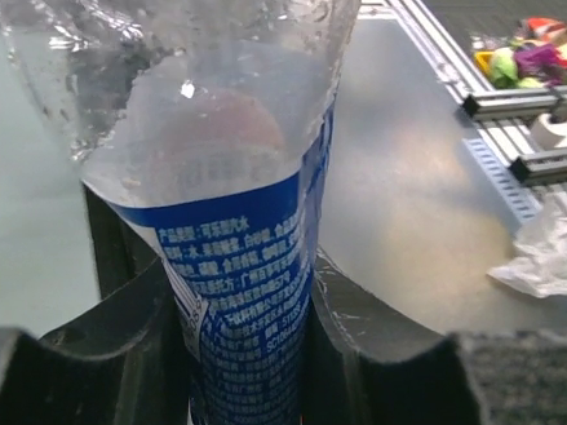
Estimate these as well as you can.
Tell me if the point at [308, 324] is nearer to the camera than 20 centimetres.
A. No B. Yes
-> B
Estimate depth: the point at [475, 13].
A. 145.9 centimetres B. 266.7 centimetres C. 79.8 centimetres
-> B
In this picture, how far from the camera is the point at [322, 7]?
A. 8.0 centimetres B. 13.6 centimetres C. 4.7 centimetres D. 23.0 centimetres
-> A
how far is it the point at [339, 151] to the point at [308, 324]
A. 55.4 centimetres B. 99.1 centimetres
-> A
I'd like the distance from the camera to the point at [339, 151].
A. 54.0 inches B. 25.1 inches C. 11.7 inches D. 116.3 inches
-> B
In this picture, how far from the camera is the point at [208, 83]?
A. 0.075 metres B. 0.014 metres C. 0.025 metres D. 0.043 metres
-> A
